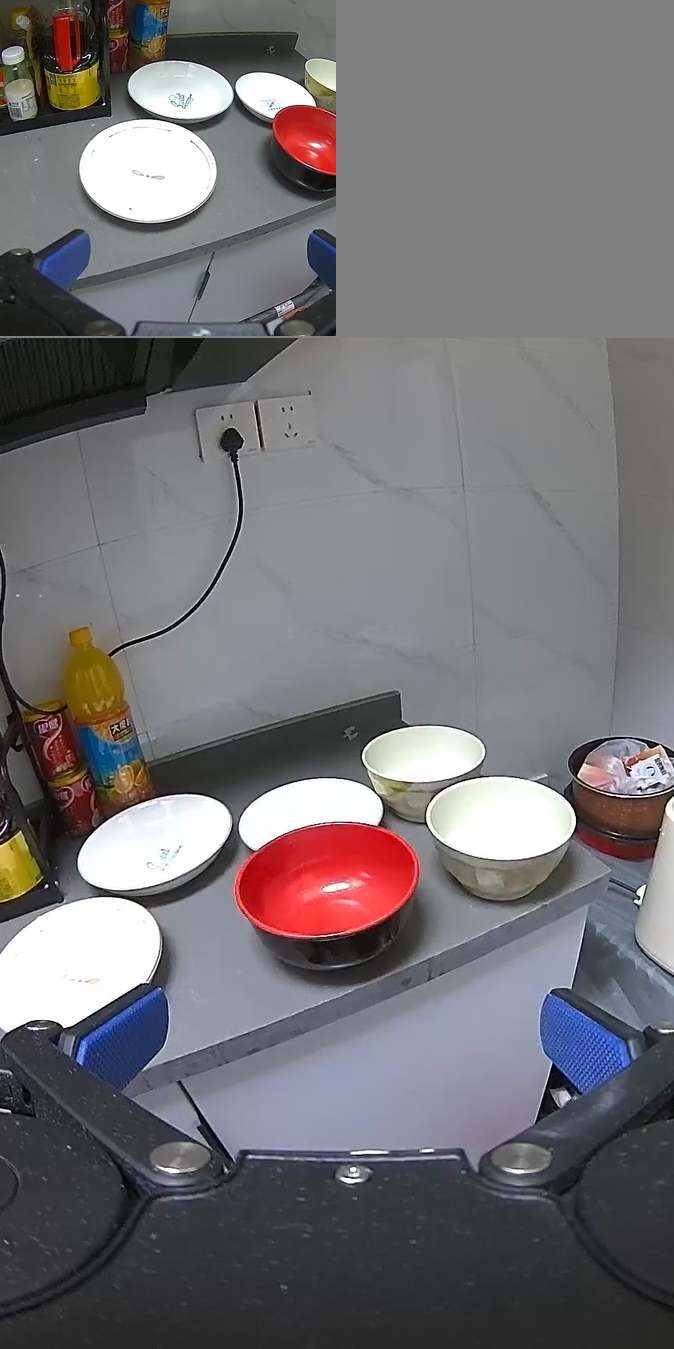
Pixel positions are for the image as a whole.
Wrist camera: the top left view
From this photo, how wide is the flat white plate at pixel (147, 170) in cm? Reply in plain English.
19.5 centimeters wide.
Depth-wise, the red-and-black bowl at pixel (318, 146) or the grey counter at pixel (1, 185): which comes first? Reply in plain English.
That would be the grey counter.
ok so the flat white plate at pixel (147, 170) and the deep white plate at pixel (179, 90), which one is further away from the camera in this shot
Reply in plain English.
The more distant is the deep white plate.
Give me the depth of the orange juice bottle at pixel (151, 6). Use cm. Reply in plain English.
About 59.0 centimeters.
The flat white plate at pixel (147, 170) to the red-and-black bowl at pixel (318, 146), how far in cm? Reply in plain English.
That's roughly 29.4 centimeters.
